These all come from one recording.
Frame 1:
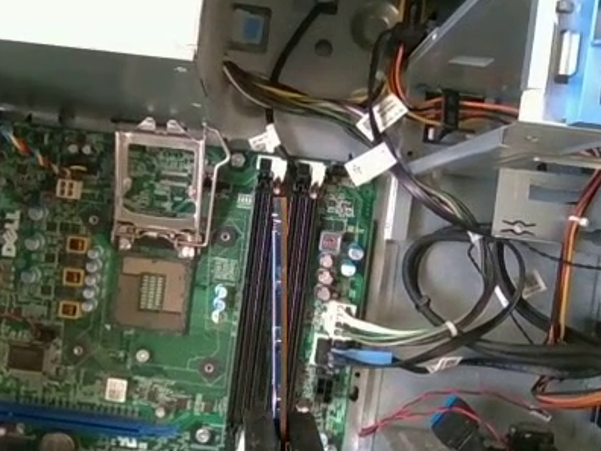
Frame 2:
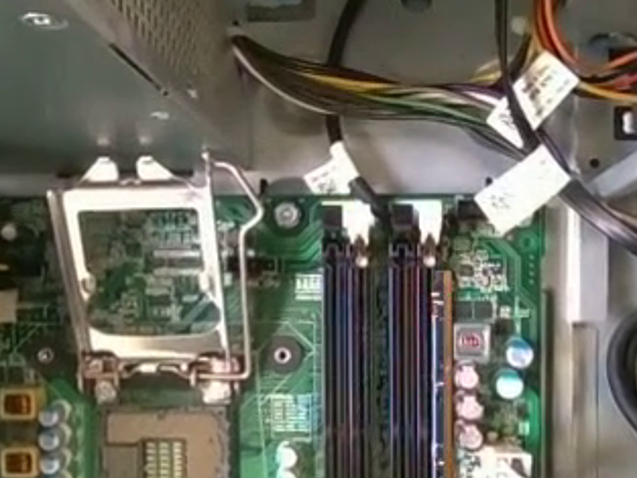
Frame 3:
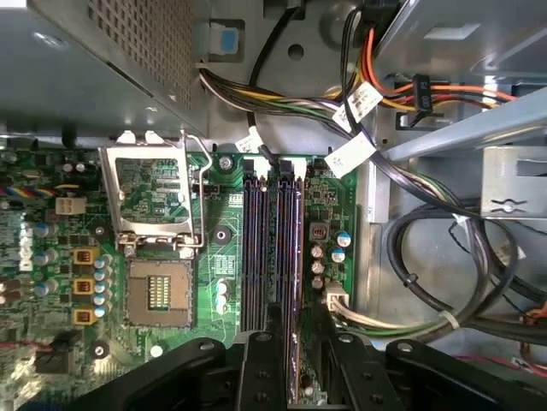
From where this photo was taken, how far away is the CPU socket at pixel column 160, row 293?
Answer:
Somewhere near 20.7 centimetres.
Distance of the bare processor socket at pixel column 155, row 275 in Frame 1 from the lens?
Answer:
33.1 centimetres from the camera.
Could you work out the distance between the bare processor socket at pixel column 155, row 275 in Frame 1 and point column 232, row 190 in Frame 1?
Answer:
I'd say 6.5 centimetres.
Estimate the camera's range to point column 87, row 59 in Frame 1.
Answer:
Maybe 20.6 centimetres.
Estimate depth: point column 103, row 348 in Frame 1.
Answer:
33.0 centimetres.
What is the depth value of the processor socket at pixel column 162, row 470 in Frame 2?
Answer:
Depth: 25.1 centimetres.
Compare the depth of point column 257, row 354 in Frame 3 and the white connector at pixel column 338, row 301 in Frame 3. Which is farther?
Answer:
Farther: the white connector at pixel column 338, row 301 in Frame 3
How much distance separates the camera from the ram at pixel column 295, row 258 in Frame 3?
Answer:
Roughly 19.1 centimetres.
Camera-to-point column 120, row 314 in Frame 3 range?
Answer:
Around 20.9 centimetres.
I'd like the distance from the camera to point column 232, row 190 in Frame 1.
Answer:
That's 33.6 centimetres.
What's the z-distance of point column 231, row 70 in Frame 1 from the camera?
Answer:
Depth: 32.3 centimetres.
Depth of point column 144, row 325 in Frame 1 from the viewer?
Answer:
Roughly 33.1 centimetres.
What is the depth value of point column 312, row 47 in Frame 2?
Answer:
The camera is 26.8 centimetres from point column 312, row 47 in Frame 2.
